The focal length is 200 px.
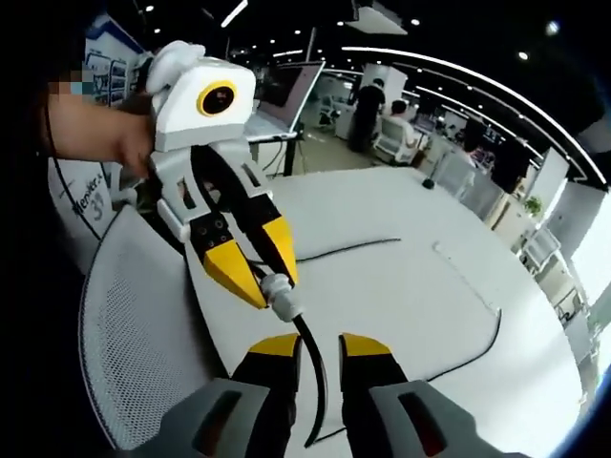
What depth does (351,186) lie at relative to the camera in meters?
0.667

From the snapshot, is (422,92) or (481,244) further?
(422,92)

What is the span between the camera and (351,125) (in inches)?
126.44

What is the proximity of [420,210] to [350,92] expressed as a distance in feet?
16.891

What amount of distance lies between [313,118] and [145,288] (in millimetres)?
4778

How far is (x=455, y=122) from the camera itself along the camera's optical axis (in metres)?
3.656

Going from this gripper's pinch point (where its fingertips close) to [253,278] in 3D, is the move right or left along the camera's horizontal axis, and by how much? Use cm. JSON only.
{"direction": "left", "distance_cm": 4.1}

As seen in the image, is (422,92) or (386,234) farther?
(422,92)

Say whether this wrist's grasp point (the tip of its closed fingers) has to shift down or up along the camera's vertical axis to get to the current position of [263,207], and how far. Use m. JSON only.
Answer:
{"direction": "up", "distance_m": 0.084}

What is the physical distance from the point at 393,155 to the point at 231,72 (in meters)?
2.705

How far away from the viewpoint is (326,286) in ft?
1.164

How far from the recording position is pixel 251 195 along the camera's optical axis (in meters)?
0.144

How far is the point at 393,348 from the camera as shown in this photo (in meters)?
0.283

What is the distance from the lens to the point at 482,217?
0.845 meters

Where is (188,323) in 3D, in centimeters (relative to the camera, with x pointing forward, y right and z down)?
(25.0, -19.4, 13.5)

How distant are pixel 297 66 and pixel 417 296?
727 millimetres

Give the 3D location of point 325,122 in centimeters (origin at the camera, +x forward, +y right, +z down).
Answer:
(379.7, 24.1, -241.9)

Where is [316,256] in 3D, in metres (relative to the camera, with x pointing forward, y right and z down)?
(0.404, 0.006, 0.039)

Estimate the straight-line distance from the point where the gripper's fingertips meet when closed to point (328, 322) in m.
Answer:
0.195

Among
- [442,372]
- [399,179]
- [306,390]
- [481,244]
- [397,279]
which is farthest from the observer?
[399,179]

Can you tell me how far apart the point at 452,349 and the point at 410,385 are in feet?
1.237

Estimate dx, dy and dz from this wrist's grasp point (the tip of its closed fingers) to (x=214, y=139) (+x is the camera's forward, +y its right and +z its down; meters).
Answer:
(0.008, -0.083, -0.139)

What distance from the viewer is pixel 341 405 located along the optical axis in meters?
0.206

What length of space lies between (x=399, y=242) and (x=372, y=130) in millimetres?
3221

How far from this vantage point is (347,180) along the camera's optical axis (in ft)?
2.282

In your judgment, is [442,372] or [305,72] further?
[305,72]

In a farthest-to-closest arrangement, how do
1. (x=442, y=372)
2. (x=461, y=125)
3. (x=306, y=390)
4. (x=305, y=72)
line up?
(x=461, y=125), (x=305, y=72), (x=442, y=372), (x=306, y=390)
